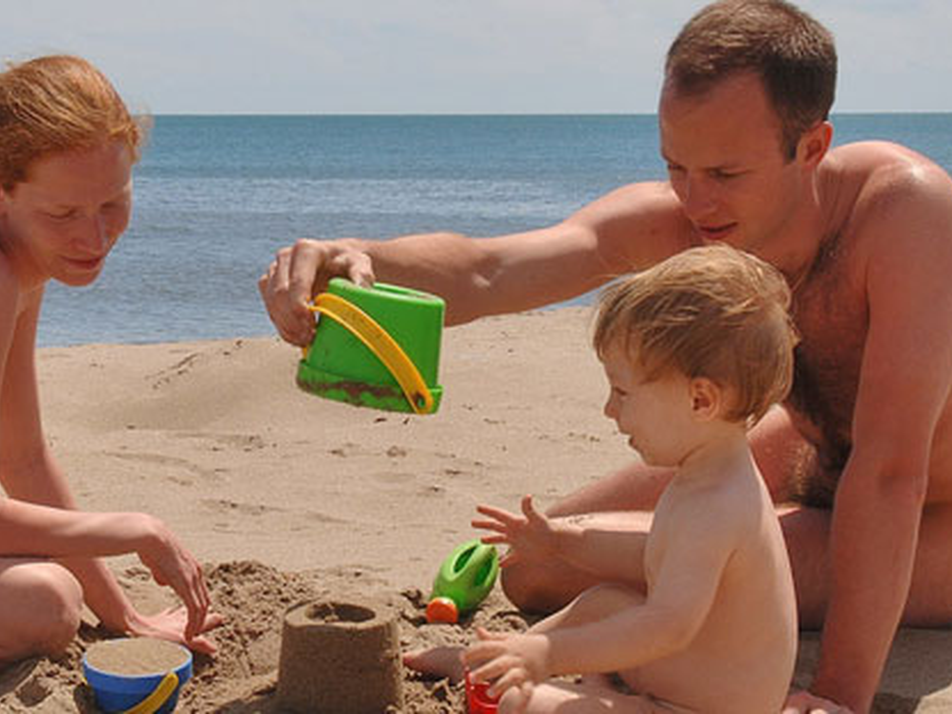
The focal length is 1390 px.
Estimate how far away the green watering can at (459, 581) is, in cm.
367.0
